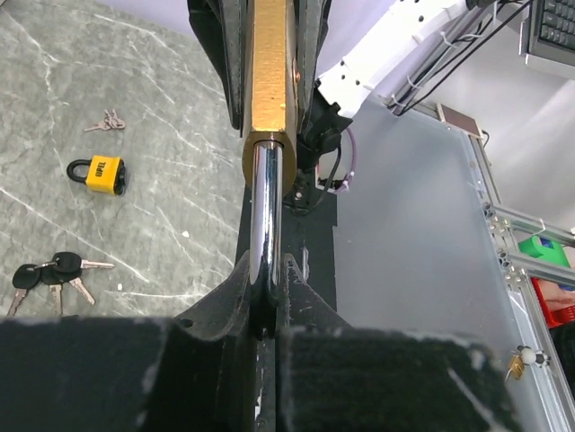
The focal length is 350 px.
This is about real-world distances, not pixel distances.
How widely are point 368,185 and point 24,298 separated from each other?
0.548 metres

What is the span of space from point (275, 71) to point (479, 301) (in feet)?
2.186

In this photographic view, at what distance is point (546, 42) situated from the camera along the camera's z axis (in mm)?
547

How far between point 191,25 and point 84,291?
1.126 feet

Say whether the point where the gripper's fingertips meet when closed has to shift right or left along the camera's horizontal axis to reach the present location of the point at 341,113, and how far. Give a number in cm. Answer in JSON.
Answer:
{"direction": "right", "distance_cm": 8.4}

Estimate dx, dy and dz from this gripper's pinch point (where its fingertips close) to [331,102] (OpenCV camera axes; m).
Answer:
(0.069, -0.178, 0.337)

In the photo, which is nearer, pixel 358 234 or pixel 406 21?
pixel 406 21

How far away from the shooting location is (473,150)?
0.898 metres

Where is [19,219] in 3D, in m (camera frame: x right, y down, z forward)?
(-0.312, 0.001, 0.407)

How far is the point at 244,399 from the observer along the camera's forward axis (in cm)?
6.4

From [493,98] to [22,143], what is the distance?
1.043 m

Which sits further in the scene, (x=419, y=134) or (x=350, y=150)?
(x=419, y=134)

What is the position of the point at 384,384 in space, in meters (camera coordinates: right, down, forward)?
(0.009, 0.015, 0.031)

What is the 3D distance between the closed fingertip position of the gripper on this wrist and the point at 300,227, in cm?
40.7

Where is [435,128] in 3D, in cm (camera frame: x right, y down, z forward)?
(37.2, -22.4, 87.4)

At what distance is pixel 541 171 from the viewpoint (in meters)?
1.157

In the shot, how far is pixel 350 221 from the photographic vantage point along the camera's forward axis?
603 mm

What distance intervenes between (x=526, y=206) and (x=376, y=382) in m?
1.576

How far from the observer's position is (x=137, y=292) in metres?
0.418

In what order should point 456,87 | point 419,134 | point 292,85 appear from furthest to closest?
1. point 456,87
2. point 419,134
3. point 292,85

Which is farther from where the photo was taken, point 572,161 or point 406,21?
point 572,161

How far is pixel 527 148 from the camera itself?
42.54 inches

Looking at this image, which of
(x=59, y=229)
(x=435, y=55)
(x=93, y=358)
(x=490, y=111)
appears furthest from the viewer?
(x=490, y=111)

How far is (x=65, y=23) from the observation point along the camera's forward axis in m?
0.578

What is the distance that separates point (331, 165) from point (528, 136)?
75.9 centimetres

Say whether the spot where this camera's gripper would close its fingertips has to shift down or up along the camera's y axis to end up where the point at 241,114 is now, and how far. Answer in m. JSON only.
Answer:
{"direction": "up", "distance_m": 0.056}

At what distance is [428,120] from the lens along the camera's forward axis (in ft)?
2.886
